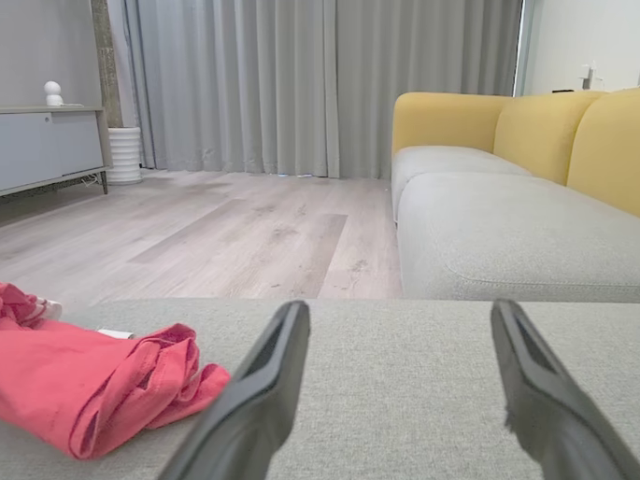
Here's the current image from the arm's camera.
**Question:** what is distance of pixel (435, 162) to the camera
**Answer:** Its depth is about 188.8 cm.

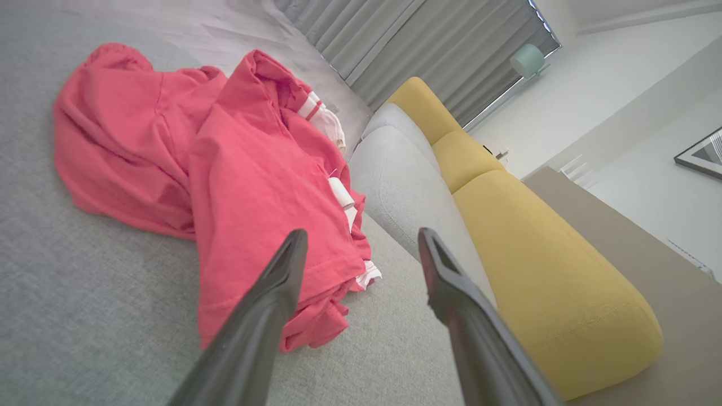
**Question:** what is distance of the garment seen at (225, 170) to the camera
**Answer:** Its depth is about 15.5 cm.

